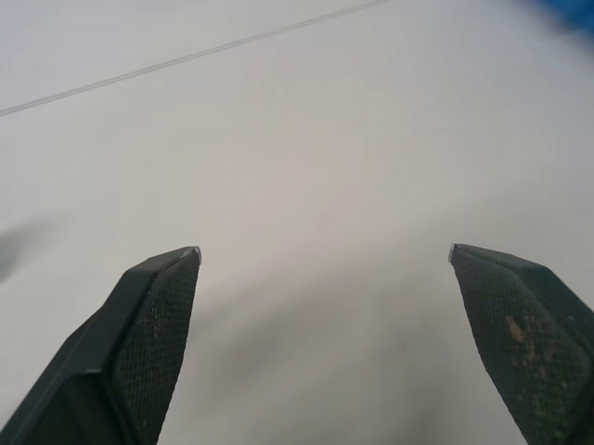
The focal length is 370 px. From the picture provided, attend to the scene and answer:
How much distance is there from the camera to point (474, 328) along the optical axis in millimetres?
89

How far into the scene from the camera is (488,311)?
8.2 centimetres

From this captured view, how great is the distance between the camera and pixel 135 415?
6.2 centimetres

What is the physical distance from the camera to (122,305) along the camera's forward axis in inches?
2.57

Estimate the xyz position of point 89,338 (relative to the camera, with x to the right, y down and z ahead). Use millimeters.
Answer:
(-34, 19, 60)

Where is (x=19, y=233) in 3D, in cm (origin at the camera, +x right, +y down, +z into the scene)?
(-13.5, 0.4, 17.5)

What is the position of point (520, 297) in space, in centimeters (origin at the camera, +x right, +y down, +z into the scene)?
(4.3, 1.4, 6.9)

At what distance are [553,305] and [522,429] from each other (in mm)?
26

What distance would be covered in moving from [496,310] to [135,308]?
74 mm

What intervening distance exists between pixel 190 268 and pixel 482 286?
0.071 meters

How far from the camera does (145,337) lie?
66mm

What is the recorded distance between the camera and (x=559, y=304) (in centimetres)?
6.4

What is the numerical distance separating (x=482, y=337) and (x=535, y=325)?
0.84 inches

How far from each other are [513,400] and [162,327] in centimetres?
7.2

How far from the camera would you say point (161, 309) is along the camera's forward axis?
73mm

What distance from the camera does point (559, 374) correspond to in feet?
0.199

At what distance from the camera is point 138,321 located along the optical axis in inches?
2.53
